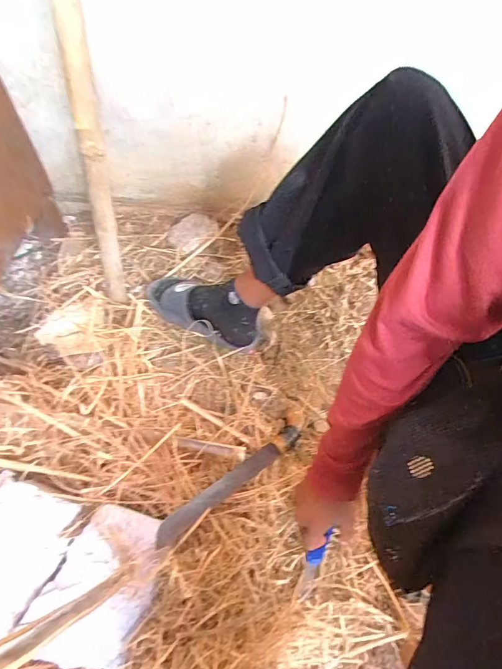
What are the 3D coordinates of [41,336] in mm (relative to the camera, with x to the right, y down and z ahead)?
(-407, 11, 784)

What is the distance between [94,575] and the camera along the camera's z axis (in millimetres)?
505

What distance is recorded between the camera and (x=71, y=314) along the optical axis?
811 millimetres

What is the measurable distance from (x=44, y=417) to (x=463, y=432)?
587 millimetres

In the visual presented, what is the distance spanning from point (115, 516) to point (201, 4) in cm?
65.3

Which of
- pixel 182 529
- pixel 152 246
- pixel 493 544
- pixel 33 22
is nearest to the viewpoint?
pixel 493 544

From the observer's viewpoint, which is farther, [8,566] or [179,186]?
[179,186]

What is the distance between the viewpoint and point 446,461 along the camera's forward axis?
35.2cm

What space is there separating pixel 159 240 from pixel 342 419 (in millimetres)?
677

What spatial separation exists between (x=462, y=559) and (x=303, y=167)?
47.4 cm

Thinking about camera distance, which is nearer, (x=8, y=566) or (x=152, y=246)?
(x=8, y=566)

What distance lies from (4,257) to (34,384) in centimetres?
24.7

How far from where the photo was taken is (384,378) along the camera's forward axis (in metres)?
0.397

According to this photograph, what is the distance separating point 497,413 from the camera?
1.159 feet

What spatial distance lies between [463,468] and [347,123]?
15.45 inches

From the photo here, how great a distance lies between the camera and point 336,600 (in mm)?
530

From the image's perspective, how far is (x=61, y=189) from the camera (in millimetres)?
982

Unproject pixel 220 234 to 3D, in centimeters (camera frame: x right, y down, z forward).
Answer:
(-6.8, -21.6, 92.6)

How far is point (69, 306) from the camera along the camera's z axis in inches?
32.51

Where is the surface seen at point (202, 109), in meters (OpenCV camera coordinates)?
(-0.086, -0.392, 0.764)

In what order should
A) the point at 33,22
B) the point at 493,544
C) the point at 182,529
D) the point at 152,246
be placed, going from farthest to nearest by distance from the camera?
the point at 152,246 → the point at 33,22 → the point at 182,529 → the point at 493,544

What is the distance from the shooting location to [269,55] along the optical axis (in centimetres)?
60.3
